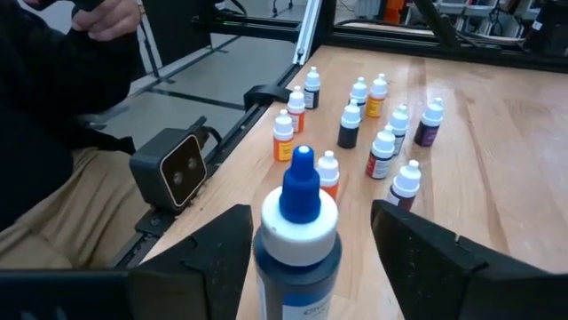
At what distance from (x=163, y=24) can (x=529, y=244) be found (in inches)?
112.63

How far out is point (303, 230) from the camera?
94 millimetres

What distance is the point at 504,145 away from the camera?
293mm

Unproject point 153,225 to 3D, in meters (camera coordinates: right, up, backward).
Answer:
(-0.097, -0.047, -0.210)

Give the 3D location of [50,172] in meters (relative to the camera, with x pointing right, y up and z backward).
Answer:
(-0.412, -0.018, -0.497)

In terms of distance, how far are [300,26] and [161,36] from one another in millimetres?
2374

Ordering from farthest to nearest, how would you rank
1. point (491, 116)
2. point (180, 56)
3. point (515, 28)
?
1. point (180, 56)
2. point (515, 28)
3. point (491, 116)

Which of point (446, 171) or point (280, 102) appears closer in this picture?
point (446, 171)

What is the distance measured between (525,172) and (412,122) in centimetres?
11.5

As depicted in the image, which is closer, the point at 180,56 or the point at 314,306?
the point at 314,306

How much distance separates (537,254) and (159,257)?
24.3 cm

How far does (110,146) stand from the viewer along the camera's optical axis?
66.3cm

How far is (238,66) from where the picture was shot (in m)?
2.694

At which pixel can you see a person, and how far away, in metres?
(53, 133), 0.534 metres

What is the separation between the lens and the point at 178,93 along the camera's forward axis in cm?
224.2

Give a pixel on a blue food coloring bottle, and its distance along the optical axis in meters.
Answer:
[296, 240], 0.093 meters

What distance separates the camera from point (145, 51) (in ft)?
7.864

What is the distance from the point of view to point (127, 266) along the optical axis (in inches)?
7.34

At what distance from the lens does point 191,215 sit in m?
0.220
